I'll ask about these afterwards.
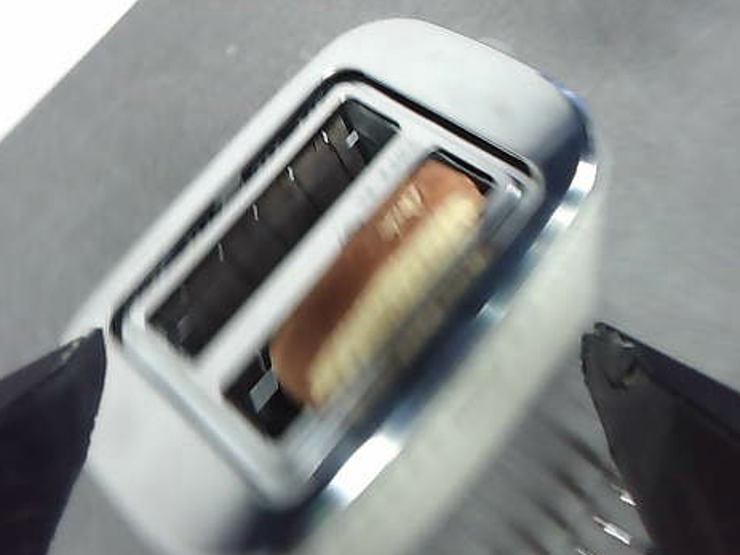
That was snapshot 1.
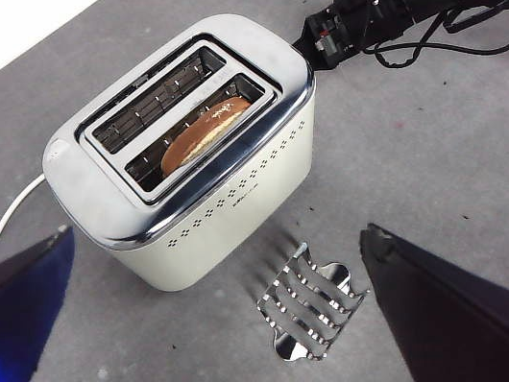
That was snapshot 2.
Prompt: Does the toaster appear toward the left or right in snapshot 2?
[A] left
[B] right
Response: [A] left

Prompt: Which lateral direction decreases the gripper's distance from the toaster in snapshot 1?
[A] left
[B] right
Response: [B] right

